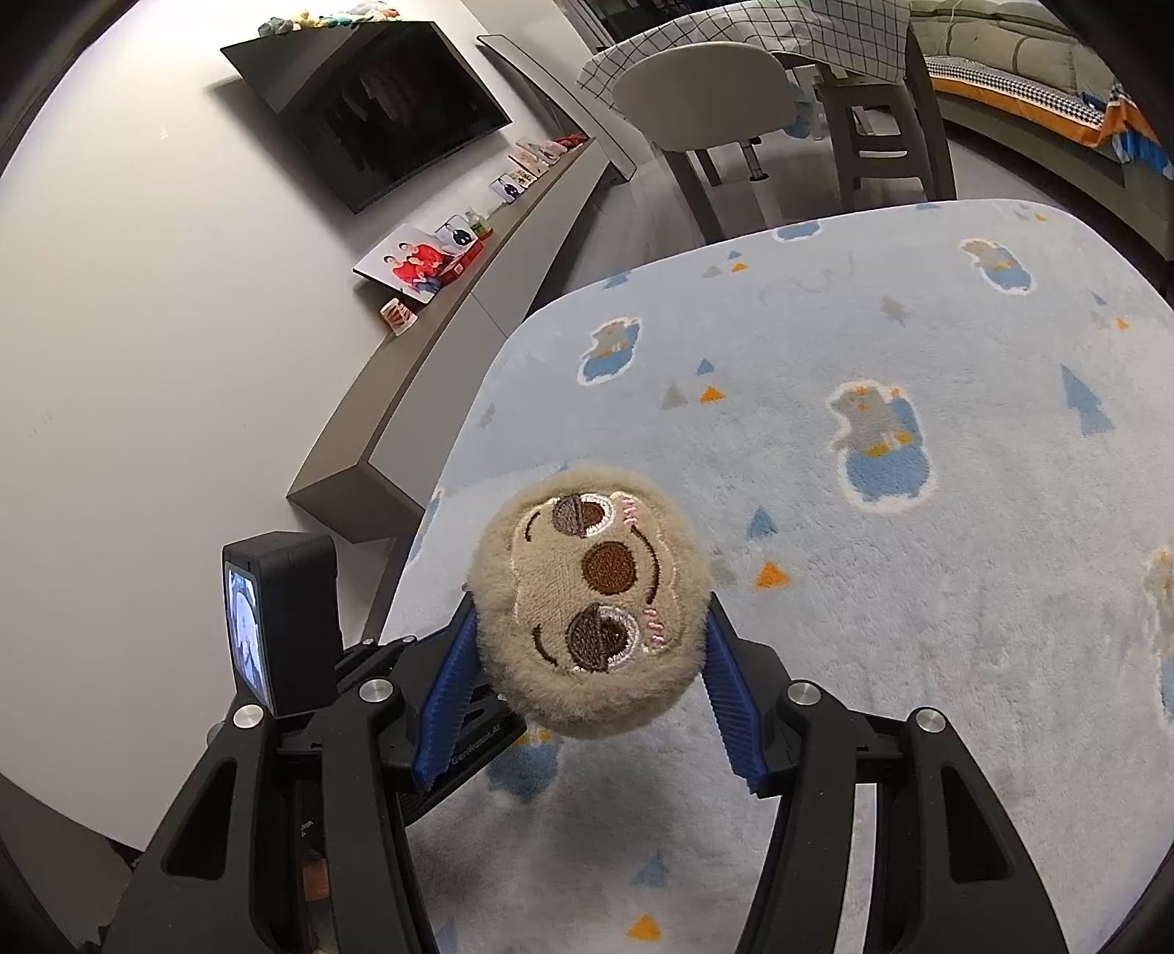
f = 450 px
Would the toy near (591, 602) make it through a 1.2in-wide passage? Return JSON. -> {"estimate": false}
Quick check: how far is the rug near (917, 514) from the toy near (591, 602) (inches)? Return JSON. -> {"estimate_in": 6.6}
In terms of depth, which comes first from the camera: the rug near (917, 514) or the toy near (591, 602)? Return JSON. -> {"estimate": "toy"}
